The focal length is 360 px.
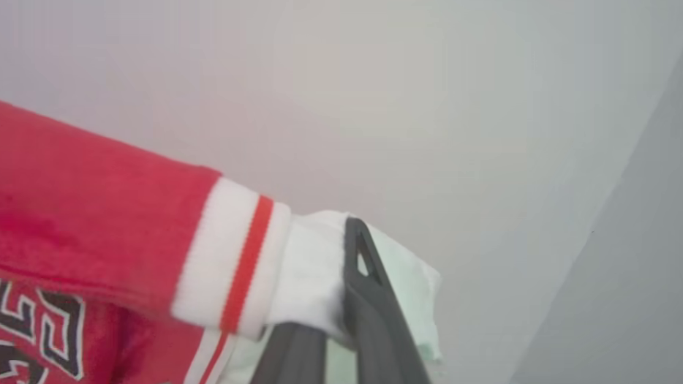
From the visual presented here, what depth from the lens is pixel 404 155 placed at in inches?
12.39

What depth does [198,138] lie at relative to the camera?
0.30 meters

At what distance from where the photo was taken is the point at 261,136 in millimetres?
301

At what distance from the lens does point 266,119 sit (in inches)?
11.78

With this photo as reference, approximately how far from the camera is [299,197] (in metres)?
0.29

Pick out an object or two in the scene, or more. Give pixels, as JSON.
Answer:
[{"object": "plain pale wall", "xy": [384, 50]}, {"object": "garment", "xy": [18, 195]}]
